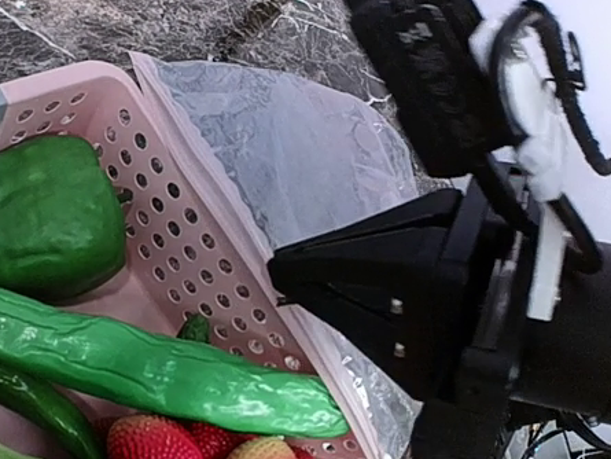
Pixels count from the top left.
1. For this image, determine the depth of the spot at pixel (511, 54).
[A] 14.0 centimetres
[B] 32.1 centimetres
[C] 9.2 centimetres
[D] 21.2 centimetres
[C] 9.2 centimetres
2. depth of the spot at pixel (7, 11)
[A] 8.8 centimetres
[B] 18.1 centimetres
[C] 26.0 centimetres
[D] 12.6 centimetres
[C] 26.0 centimetres
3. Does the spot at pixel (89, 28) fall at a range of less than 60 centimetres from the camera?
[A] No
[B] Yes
[B] Yes
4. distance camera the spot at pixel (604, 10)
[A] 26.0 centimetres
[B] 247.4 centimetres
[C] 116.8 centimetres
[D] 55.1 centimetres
[D] 55.1 centimetres
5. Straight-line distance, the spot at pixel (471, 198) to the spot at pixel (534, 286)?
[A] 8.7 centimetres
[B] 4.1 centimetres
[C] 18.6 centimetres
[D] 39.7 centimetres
[B] 4.1 centimetres
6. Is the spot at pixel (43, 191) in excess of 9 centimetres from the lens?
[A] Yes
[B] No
[A] Yes
